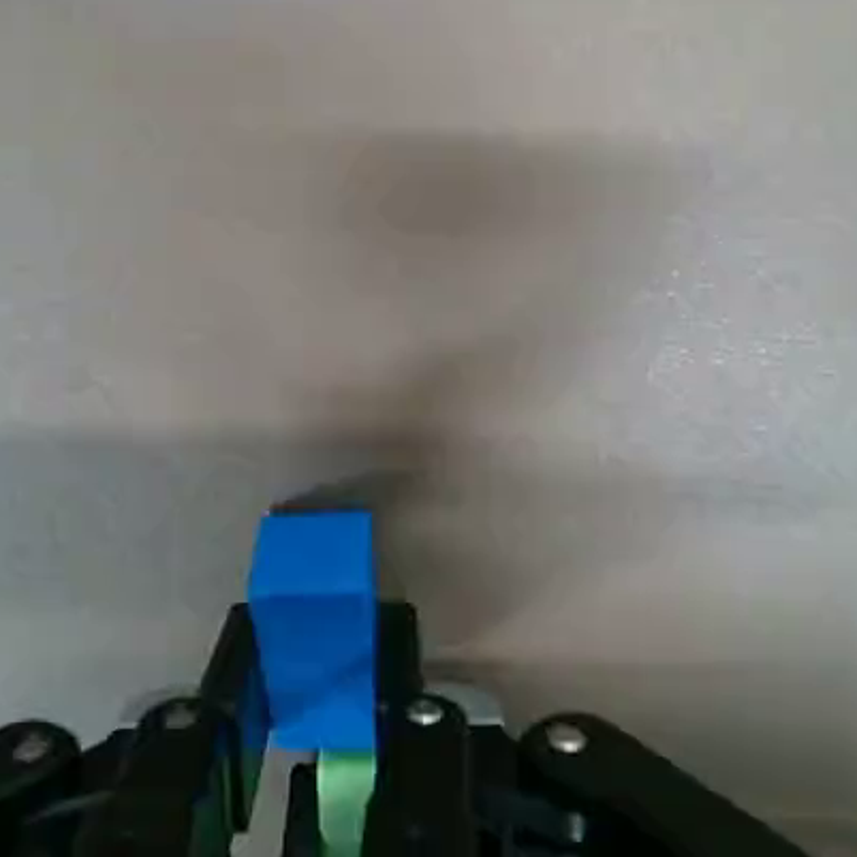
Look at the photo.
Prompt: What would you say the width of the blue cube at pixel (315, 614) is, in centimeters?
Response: 1.8 cm

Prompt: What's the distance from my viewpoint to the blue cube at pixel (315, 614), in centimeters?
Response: 12.3 cm

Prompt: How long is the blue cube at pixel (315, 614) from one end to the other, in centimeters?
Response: 3.9 cm

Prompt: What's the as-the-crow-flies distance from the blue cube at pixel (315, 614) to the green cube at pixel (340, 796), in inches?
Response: 1.5 in

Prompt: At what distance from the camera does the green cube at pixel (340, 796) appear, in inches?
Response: 5.4 in

